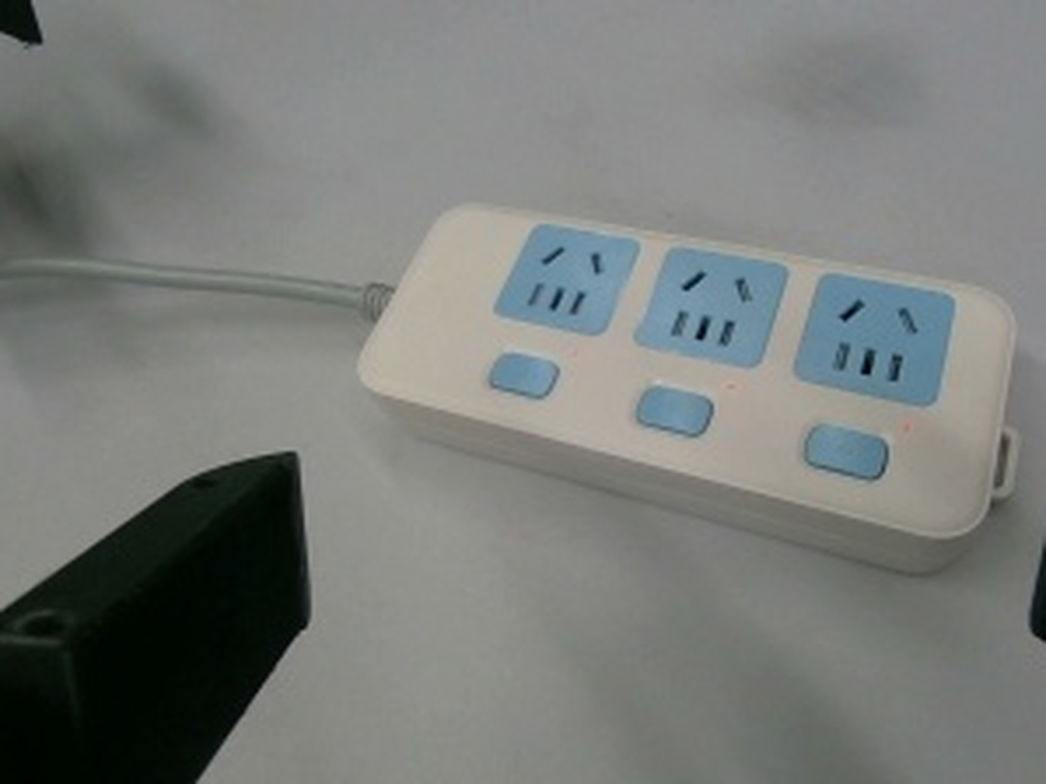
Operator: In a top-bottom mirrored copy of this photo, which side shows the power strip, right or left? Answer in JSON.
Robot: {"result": "right"}
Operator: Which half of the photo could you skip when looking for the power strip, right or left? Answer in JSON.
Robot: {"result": "left"}
